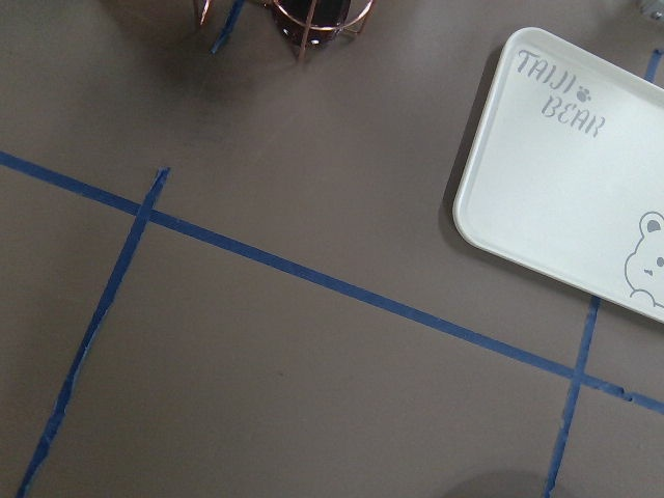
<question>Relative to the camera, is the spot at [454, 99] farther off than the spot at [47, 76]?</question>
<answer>yep</answer>
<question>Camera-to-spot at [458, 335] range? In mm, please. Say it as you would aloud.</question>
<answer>four hundred nineteen millimetres</answer>
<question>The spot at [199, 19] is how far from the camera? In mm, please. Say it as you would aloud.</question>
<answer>four hundred eleven millimetres</answer>
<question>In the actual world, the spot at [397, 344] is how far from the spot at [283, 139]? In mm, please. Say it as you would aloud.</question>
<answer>two hundred millimetres</answer>
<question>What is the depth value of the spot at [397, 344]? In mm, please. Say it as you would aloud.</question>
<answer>four hundred nine millimetres</answer>
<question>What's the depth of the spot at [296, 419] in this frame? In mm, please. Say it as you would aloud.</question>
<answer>three hundred eighty-seven millimetres</answer>
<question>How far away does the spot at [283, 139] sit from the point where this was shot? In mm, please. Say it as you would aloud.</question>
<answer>four hundred twelve millimetres</answer>
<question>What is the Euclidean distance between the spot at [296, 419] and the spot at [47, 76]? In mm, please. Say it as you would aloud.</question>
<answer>three hundred thirty-nine millimetres</answer>
